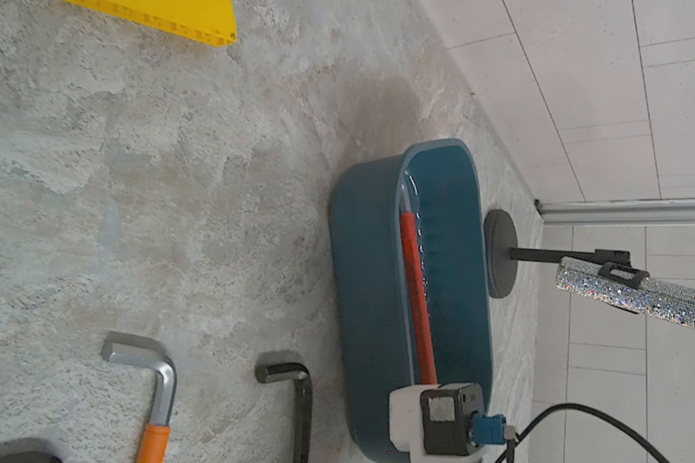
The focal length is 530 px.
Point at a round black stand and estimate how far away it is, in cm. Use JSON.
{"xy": [501, 239], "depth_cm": 69.0}
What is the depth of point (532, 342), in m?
0.865
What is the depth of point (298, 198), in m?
0.359
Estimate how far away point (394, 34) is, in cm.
48.5
